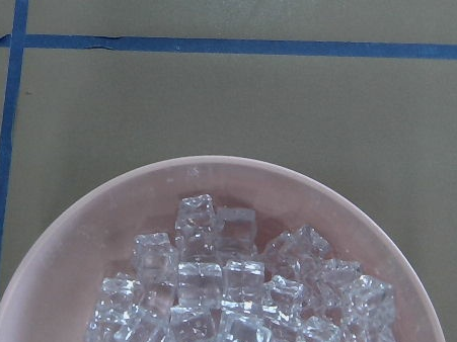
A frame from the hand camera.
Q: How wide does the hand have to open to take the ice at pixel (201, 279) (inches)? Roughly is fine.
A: 1 in, roughly.
